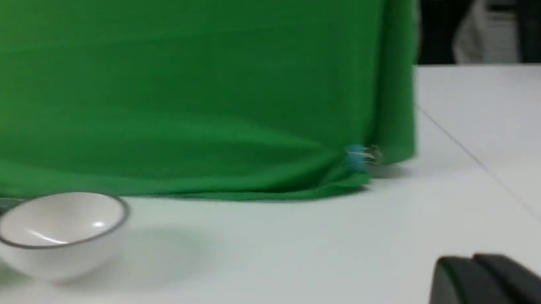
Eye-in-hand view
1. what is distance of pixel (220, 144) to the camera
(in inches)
26.5 in
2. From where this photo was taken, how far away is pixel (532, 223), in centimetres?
61.9 cm
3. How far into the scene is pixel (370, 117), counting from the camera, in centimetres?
69.0 cm
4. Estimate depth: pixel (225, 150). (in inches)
26.6 in
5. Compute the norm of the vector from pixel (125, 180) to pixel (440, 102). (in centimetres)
62.9 cm
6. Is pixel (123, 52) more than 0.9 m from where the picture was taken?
no
